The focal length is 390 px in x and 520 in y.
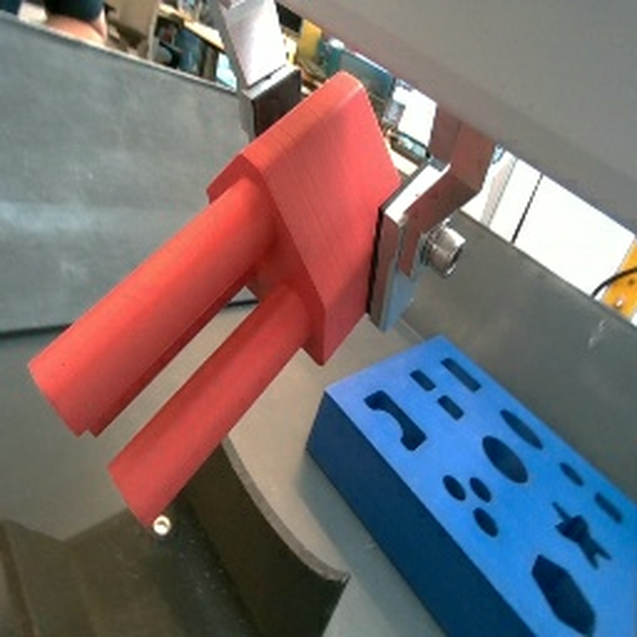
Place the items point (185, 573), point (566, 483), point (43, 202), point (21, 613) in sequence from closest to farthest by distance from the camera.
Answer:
point (21, 613) → point (185, 573) → point (43, 202) → point (566, 483)

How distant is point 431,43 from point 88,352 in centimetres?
8.1

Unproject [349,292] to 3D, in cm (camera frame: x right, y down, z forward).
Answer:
(1.1, -0.6, 11.0)

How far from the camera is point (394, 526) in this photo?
0.28 meters

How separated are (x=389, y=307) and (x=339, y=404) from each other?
19.8 centimetres

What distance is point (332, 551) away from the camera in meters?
0.28

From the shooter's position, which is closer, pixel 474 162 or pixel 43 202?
pixel 474 162

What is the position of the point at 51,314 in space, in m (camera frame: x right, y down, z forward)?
(-0.212, -0.002, 0.314)

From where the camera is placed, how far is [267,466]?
30.6cm

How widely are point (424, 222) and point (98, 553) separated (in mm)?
216

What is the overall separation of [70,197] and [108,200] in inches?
1.24

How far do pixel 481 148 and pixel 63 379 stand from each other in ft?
0.32

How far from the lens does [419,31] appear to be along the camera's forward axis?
2.76 inches

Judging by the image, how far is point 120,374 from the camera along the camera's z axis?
0.08 m

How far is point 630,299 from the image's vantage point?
0.48m

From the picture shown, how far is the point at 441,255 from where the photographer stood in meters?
0.10

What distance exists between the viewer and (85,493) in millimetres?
238

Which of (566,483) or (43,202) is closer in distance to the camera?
(43,202)

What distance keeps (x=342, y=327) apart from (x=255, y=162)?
0.142 feet

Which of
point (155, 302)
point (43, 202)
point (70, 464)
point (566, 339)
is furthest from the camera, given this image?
point (566, 339)

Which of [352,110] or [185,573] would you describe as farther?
[185,573]

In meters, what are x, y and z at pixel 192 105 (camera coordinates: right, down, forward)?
(-0.139, -0.187, 0.452)

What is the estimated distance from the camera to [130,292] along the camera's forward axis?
0.281 feet
